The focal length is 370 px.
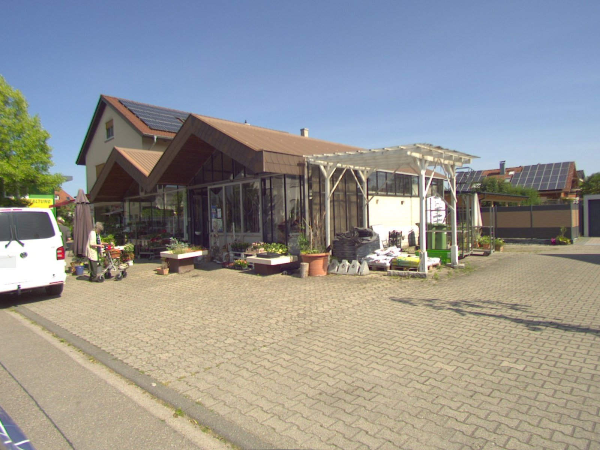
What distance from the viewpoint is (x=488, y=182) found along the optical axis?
4676 centimetres

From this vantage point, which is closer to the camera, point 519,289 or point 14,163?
point 519,289

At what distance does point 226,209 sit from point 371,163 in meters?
7.22

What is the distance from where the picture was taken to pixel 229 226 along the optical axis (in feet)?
43.1

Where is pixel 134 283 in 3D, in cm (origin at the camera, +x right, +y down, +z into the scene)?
(-438, 150, 979)

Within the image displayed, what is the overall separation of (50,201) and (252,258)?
34.2 metres

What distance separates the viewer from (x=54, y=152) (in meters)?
28.8

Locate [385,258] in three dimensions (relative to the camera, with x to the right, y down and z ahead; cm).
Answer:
(224, 85, 988)

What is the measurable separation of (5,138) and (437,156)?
95.5ft

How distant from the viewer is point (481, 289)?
725 cm

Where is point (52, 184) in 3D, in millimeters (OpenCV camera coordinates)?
(-20149, -3198, 29794)

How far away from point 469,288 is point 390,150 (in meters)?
3.19

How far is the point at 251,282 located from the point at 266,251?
1.85m

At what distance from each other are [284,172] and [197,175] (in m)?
5.73

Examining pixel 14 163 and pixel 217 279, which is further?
pixel 14 163

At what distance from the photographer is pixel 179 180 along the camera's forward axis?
1386 centimetres

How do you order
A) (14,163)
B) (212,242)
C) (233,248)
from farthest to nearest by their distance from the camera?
(14,163) → (212,242) → (233,248)

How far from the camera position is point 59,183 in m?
29.9

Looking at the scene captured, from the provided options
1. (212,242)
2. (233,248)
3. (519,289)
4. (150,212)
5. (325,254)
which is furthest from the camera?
(150,212)

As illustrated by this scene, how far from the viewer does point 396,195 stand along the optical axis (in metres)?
13.7

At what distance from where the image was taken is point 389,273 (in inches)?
374

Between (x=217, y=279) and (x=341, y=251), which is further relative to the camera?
(x=341, y=251)

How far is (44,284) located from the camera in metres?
7.38
